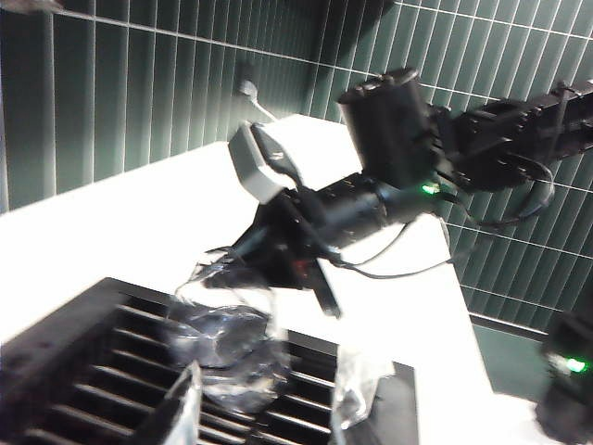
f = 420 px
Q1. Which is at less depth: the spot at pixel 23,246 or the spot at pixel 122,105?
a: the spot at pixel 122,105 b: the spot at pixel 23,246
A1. b: the spot at pixel 23,246

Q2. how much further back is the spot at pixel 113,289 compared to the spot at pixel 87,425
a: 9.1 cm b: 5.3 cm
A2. a: 9.1 cm

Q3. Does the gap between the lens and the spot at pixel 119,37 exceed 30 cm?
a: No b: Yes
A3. b: Yes

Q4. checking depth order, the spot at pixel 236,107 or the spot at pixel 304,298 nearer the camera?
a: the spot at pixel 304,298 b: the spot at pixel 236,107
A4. a: the spot at pixel 304,298

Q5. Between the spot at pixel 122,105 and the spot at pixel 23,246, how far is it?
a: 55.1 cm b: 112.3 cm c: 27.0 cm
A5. c: 27.0 cm

